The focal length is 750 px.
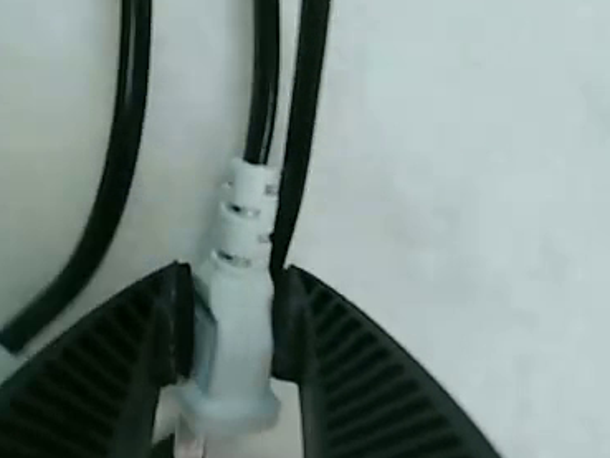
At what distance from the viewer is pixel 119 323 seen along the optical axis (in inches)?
4.48

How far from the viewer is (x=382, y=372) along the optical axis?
106 millimetres

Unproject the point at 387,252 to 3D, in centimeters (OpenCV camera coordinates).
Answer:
(1.5, 0.4, 13.6)

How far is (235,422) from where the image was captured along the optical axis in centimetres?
12.7

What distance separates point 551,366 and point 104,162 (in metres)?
0.091

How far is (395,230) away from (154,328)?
0.046 m

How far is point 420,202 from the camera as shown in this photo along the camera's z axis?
133mm

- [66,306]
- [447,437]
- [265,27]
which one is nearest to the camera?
[447,437]

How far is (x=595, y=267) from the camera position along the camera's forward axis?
5.47 inches

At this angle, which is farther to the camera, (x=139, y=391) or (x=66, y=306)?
(x=66, y=306)

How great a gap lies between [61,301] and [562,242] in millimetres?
92

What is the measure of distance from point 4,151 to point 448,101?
3.13 inches

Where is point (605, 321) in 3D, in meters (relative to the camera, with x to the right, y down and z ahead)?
(0.054, 0.017, 0.143)

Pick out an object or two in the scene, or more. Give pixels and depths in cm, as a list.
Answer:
- white two-prong plug [227, 359]: 12.5 cm

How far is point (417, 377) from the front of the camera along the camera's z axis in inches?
4.14

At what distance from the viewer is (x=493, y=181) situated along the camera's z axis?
0.429ft

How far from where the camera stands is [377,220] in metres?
0.134

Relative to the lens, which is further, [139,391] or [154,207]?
[154,207]
